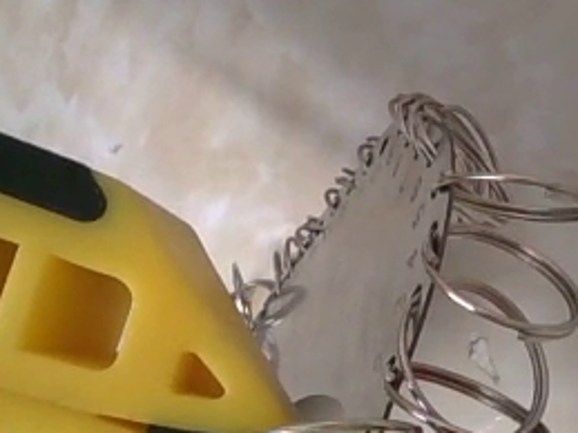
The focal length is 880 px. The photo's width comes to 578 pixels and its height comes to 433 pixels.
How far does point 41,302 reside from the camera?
100 millimetres

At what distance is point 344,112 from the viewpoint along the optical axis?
244mm

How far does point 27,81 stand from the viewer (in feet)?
1.29

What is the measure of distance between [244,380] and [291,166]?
0.16 m

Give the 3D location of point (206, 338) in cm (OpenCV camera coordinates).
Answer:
(-0.9, 1.4, 10.3)

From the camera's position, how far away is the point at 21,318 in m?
0.10

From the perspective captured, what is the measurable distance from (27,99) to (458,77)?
0.23 metres

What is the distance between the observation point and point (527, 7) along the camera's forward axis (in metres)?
0.20

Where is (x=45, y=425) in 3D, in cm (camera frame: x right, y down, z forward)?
(-2.5, 2.2, 9.9)

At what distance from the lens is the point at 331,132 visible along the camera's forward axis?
24.7cm

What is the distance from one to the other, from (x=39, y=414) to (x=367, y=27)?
171mm

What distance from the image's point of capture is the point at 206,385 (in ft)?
0.34

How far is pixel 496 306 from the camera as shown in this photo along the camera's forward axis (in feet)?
0.63

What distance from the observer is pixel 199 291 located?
0.10 meters

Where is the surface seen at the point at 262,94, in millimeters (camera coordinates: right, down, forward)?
(-8, -38, 273)

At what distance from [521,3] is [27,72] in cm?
25.3
